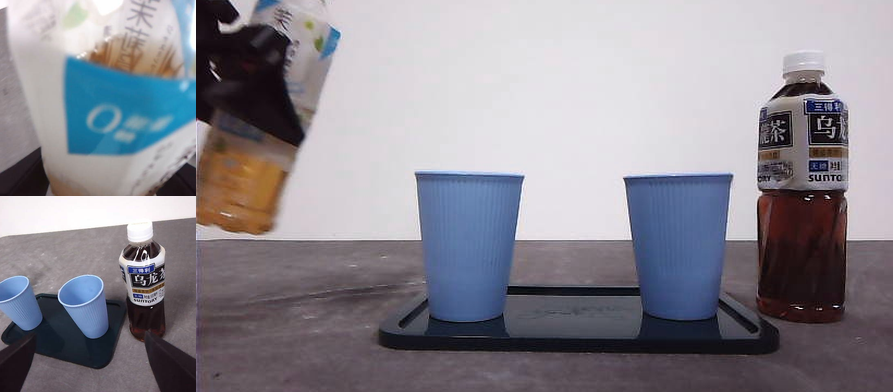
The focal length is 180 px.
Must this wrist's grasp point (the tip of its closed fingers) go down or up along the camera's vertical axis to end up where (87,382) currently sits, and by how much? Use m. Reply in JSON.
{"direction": "down", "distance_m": 0.119}

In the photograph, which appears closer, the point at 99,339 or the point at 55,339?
the point at 99,339

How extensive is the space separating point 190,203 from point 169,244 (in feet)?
0.595

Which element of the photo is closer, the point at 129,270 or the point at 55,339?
the point at 129,270

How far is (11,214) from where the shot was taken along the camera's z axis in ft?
2.751

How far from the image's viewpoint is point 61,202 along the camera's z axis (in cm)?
73.8

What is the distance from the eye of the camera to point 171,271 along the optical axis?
46.4 centimetres

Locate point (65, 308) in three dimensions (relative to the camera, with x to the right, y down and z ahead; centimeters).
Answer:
(-5.4, 2.4, 30.5)

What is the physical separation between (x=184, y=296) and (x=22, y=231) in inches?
31.53

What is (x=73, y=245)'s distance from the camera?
2.294 feet

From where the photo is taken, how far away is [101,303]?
1.027 feet

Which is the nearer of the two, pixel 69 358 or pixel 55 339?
pixel 69 358

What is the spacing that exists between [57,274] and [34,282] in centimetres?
7.5

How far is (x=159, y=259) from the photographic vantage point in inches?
9.02

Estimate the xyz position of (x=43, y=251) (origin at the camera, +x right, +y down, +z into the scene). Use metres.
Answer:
(-0.214, -0.167, 0.720)

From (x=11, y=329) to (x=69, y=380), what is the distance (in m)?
0.207

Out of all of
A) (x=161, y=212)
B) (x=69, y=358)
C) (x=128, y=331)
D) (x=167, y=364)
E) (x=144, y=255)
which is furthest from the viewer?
(x=161, y=212)

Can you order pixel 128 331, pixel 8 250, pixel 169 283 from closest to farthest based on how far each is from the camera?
pixel 128 331, pixel 169 283, pixel 8 250

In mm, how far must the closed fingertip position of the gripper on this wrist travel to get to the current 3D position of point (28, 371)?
43

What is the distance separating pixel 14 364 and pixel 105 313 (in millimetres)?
255

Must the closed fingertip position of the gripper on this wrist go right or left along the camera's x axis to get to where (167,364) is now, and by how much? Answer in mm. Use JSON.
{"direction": "right", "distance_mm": 39}

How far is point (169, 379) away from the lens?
93mm

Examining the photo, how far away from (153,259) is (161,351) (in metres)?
0.152

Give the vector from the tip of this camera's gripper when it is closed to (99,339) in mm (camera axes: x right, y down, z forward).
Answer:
(7, 59, 237)

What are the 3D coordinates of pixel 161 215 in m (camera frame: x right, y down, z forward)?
(0.225, -0.278, 0.664)

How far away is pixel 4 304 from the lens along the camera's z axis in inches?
13.74
